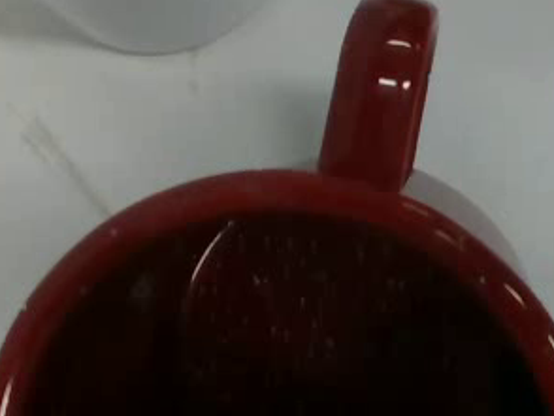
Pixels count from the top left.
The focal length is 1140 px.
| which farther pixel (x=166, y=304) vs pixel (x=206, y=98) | pixel (x=206, y=98) |
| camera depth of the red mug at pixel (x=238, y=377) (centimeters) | 23.5 |
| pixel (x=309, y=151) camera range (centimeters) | 29.5 |
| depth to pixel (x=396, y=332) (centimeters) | 22.6 |
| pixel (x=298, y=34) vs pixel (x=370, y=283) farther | pixel (x=298, y=34) |
